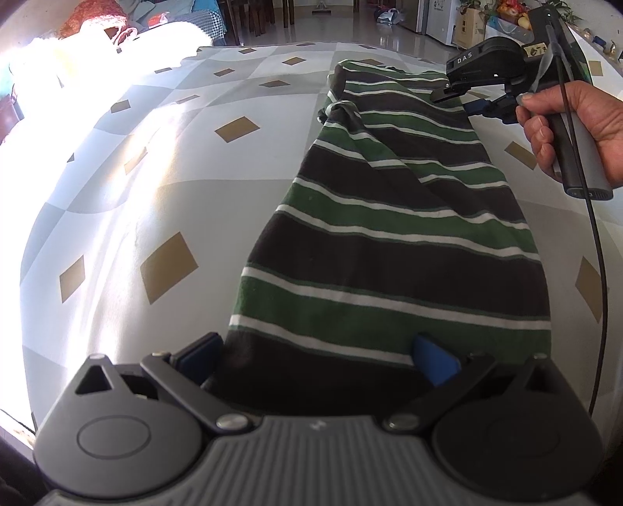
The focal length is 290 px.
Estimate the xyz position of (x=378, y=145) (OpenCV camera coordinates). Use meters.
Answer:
(0.050, -0.102, 0.222)

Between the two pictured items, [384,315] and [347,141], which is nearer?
[384,315]

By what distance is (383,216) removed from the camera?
18.7 cm

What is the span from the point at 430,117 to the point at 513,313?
0.721ft

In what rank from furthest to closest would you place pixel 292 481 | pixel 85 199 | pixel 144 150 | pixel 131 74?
pixel 131 74 → pixel 144 150 → pixel 85 199 → pixel 292 481

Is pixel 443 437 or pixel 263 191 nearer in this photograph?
pixel 443 437

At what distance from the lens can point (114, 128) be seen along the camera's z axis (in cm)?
38.9

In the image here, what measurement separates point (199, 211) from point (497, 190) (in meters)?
0.245

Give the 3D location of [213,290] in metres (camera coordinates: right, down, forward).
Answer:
(-0.066, 0.014, 0.176)

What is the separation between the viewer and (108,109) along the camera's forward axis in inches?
16.05

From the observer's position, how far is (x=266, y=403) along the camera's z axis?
12.3 cm

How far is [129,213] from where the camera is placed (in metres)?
0.252

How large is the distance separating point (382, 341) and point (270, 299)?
0.061 m

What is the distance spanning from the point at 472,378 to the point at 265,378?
0.091 meters

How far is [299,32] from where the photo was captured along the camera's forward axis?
2075mm

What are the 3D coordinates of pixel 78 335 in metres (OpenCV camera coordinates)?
(-0.220, 0.061, 0.194)

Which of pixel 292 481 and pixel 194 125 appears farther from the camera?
pixel 194 125

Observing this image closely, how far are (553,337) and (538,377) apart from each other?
0.114 m

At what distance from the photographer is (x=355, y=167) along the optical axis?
20.8 cm

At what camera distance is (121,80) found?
0.465 meters

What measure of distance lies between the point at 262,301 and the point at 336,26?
11.305 feet

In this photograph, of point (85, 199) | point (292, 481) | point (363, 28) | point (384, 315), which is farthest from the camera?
point (363, 28)

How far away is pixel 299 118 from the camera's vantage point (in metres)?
0.301
